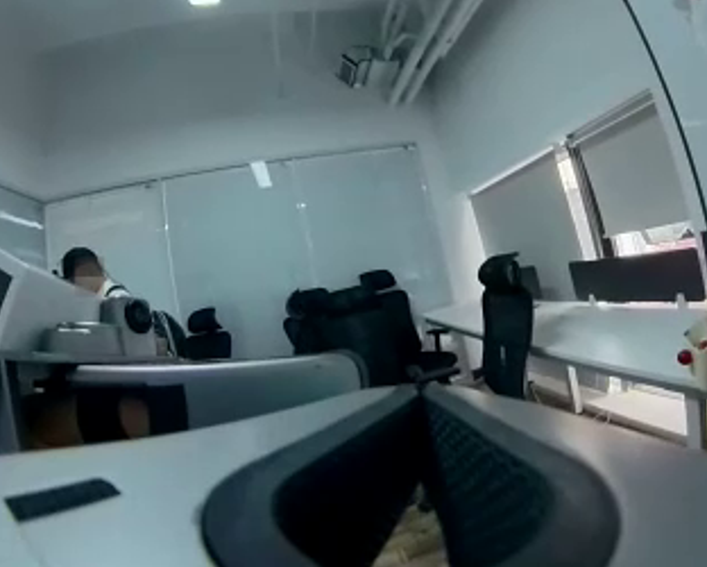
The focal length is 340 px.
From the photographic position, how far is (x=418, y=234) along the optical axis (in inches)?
118.53

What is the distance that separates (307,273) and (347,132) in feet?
4.293

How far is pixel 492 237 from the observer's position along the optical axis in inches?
109.54

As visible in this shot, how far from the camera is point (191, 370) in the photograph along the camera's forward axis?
0.122 m

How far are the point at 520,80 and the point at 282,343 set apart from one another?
8.692 ft

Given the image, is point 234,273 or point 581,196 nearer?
point 581,196

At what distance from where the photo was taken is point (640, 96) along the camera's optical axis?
1117mm

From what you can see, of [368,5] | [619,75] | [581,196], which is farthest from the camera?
[368,5]

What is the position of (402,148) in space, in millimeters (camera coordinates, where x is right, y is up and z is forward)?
(430, 1245, 2995)

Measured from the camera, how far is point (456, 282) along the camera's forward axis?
3045 mm

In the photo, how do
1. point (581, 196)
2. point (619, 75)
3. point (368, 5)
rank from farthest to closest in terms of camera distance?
point (368, 5)
point (581, 196)
point (619, 75)

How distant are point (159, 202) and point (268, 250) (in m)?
1.009

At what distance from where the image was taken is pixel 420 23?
2.011 metres

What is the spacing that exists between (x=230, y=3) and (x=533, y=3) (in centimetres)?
245.3

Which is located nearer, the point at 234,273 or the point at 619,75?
the point at 619,75

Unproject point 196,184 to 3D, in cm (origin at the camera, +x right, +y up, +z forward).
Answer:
(-134.5, 78.5, 276.7)

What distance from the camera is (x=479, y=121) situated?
7.803ft

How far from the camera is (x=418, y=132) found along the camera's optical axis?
9.859 ft

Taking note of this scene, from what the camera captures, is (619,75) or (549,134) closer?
(619,75)

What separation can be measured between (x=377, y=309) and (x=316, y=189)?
1.202 m

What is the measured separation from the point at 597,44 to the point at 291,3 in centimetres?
252.4

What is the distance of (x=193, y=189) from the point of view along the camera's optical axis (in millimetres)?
2766

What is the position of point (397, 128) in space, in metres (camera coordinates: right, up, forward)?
(0.386, 1.451, 2.990)
